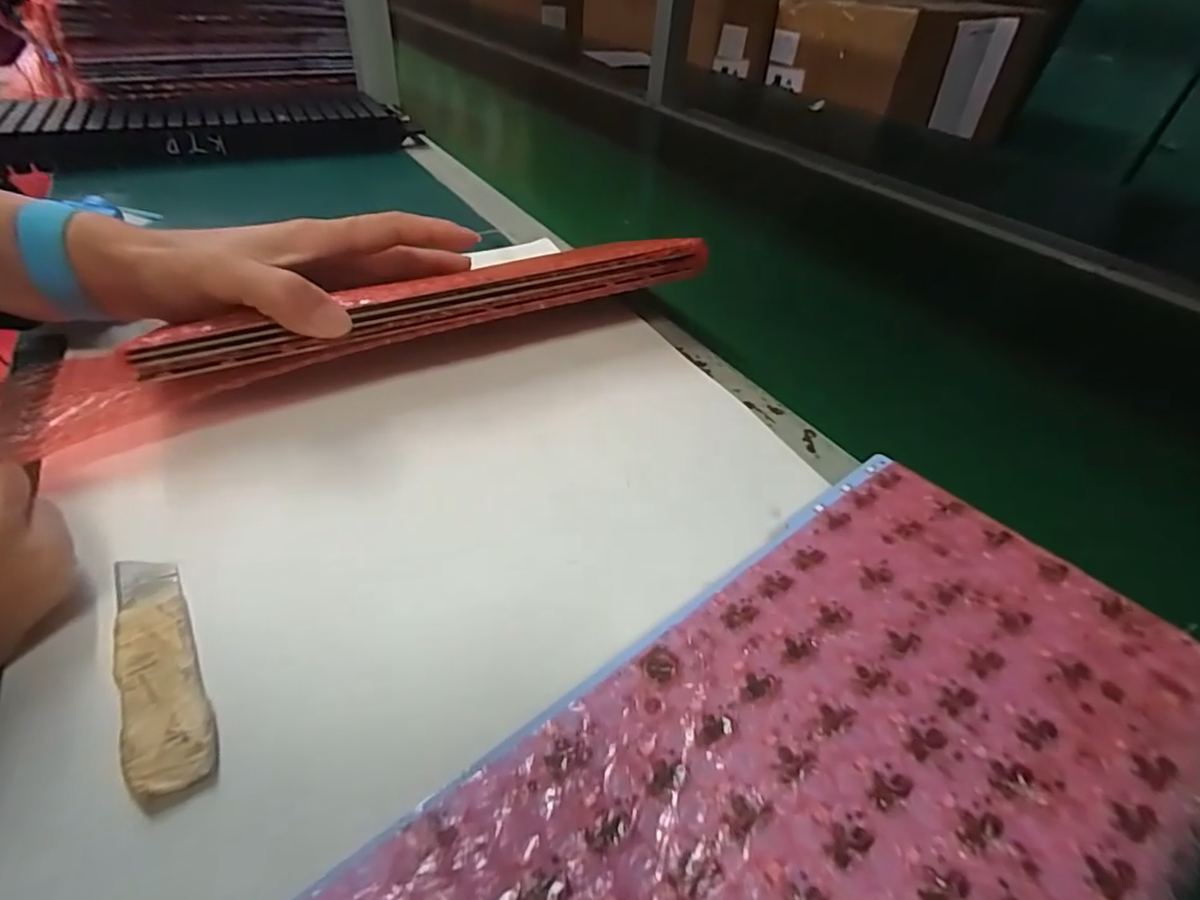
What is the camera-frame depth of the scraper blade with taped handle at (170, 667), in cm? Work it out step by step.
Opposite edges: (153, 563), (172, 794)
Physical span parallel to the image plane ≈ 7.1 cm
Span in the image = sqrt((172 - 153)^2 + (794 - 563)^2) = 232 px
Focal length ≈ 580 px
Distance = focal length * physical span / span in the image = 580 * 7.1 / 232 = 17.8 cm
